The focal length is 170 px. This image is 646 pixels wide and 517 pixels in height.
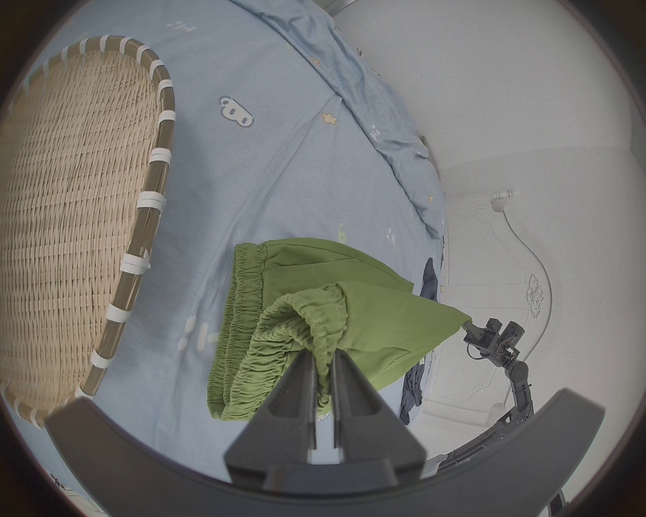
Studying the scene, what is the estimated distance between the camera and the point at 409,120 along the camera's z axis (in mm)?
513

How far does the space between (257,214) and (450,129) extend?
5.513 feet

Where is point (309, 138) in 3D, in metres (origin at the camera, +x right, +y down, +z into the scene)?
(-0.022, -0.195, 0.248)

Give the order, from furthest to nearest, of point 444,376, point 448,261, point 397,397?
point 448,261 > point 444,376 > point 397,397

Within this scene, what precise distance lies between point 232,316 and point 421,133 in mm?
1714

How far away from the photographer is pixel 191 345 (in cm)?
12.5

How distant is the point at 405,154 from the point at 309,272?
0.515m

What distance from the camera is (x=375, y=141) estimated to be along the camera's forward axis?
402mm

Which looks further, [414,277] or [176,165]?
[414,277]

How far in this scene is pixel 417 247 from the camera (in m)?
0.593

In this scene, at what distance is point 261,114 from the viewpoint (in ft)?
0.615

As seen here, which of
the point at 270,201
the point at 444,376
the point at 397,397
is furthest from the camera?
the point at 444,376

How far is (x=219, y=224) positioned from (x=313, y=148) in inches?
7.68

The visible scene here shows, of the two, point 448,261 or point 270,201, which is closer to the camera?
point 270,201

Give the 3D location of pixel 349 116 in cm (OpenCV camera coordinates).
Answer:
(6.2, -34.1, 34.6)

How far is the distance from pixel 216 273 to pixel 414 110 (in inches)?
64.11

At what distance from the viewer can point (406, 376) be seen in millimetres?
486

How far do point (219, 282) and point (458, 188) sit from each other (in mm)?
1684

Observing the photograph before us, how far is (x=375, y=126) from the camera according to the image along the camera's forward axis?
38.5cm

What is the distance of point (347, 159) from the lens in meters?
0.317

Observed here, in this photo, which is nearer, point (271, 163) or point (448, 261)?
point (271, 163)

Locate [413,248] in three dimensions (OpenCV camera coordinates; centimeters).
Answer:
(30.4, -3.3, 55.1)

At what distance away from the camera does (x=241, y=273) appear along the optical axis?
0.156 meters
